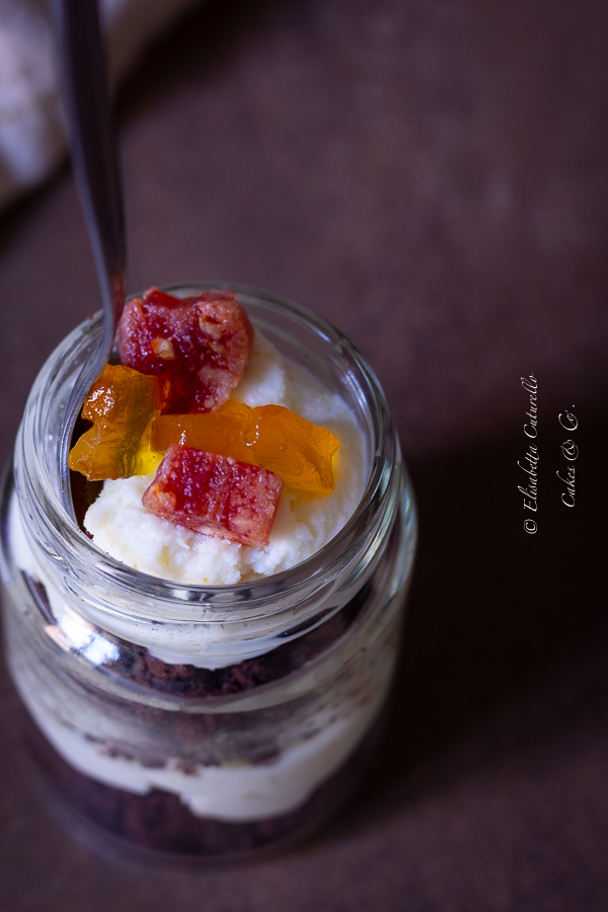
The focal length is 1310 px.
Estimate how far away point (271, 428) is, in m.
0.210
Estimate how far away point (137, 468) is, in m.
0.215
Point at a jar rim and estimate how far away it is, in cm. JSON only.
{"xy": [211, 595], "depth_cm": 20.4}
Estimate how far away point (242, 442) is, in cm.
21.1
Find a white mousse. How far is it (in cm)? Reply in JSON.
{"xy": [293, 513], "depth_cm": 21.6}
